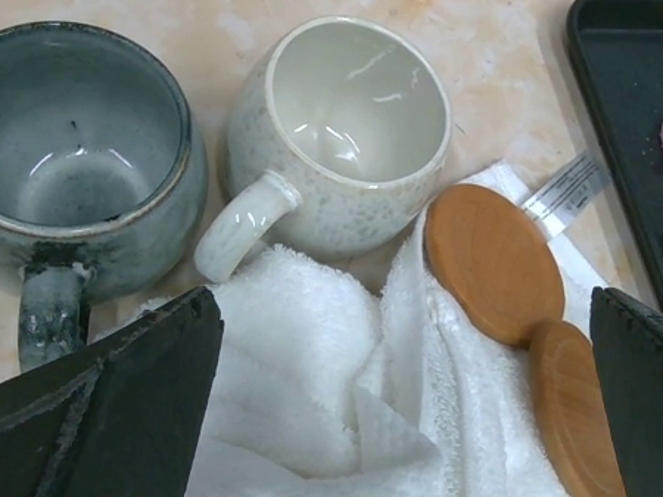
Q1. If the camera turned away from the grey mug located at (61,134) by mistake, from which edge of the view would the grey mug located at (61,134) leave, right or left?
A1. left

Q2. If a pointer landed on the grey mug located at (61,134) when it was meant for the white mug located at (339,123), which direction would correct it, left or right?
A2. right

